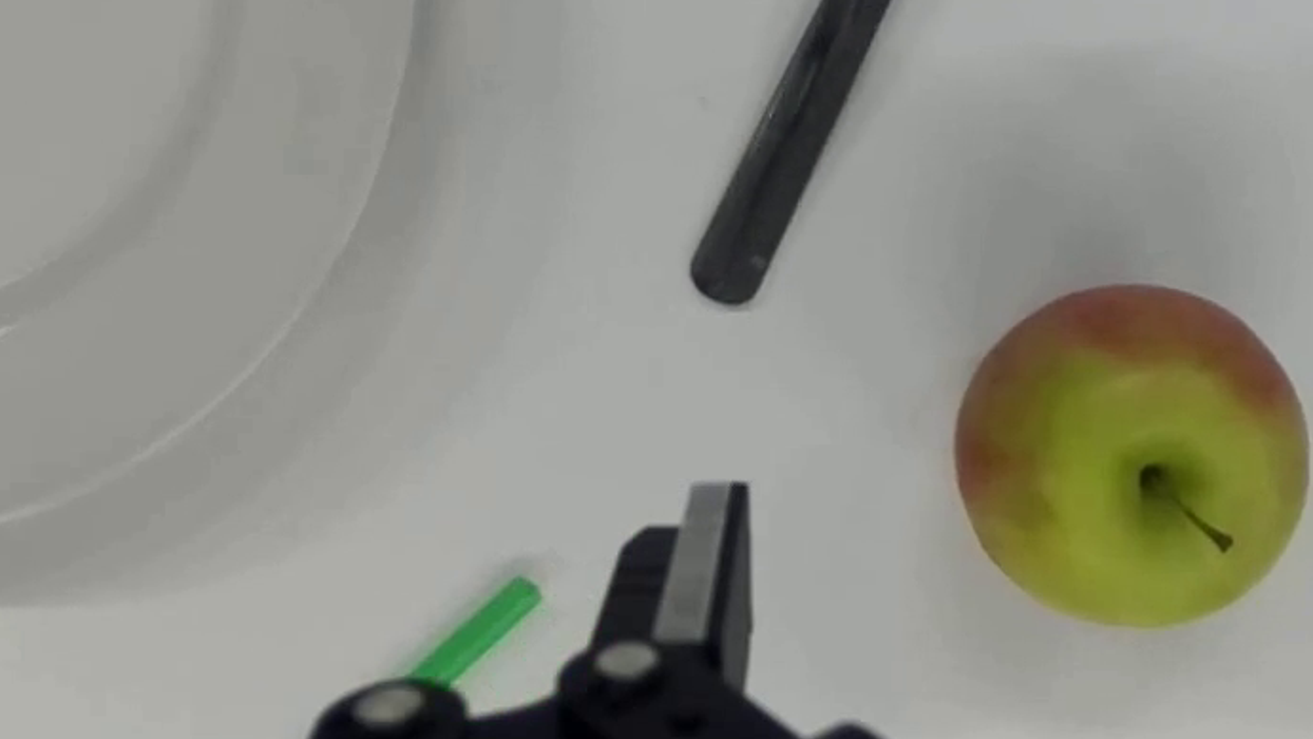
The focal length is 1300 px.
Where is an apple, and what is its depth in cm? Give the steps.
Position in the image: (1135, 456)
Edges: (958, 457), (1308, 457)
Size in pixels = 1308 - 958 = 350 px
Real size: about 6.5 cm
Distance = focal length * real size / size in pixels = 1300 * 6.5 / 350 = 24.1 cm
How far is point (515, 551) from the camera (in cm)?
29.9
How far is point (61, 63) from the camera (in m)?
0.267
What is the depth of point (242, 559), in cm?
29.7
